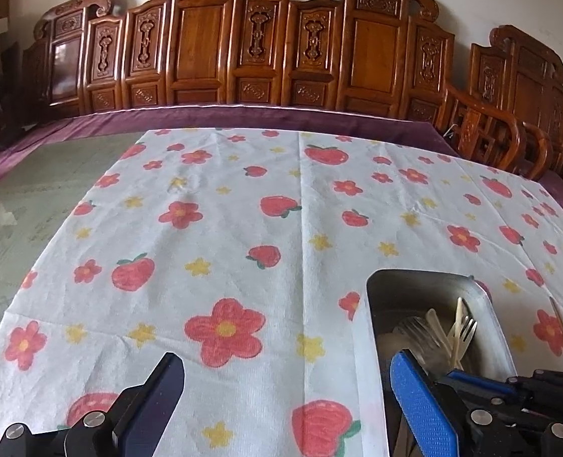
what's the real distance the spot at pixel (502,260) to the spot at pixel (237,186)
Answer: about 39.6 centimetres
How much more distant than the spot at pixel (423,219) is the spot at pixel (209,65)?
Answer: about 72.2 centimetres
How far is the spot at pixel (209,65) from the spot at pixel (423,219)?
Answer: about 109.8 centimetres
